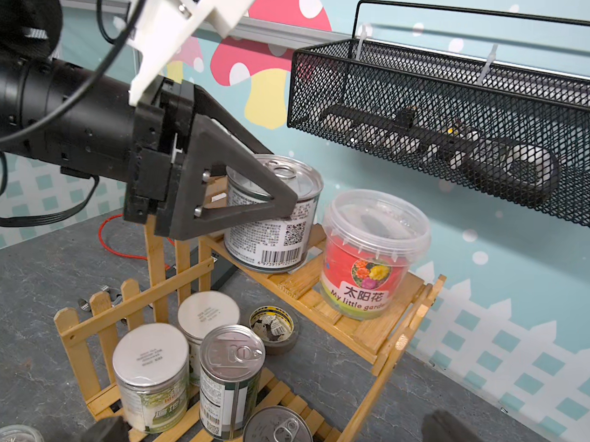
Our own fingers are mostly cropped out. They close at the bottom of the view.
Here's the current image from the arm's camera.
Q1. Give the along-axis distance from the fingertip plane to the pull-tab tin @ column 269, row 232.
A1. 0.156 m forward.

